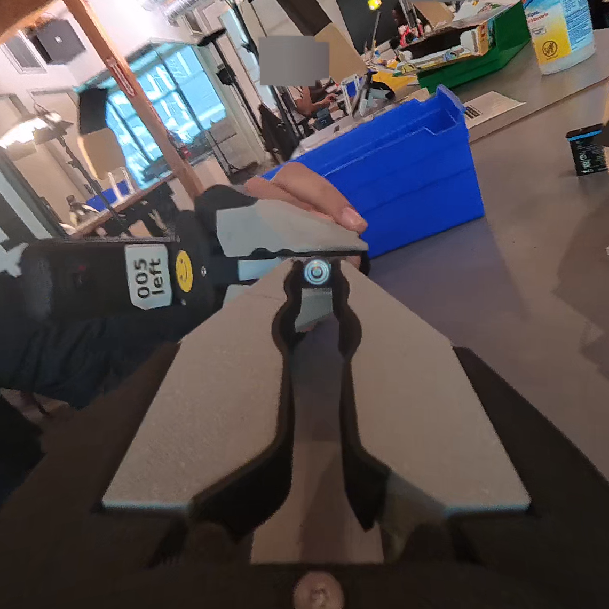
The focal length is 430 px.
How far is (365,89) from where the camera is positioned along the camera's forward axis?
1.45m

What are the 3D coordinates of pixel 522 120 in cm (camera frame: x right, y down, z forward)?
(30.8, -25.7, 59.2)

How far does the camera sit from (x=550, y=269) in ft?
0.96

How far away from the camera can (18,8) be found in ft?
14.99

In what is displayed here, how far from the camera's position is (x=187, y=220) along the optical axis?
25.7 centimetres

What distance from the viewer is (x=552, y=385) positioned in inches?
8.53

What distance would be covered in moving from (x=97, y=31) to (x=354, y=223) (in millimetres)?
5713

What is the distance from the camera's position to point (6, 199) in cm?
70.4

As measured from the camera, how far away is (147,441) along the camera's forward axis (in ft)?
0.24

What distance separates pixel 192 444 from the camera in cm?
7.3

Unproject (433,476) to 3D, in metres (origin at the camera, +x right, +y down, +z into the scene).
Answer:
(0.020, 0.027, 0.067)

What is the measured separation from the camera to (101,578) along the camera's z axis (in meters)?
0.06

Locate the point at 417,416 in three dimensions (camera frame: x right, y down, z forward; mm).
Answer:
(21, 20, 77)
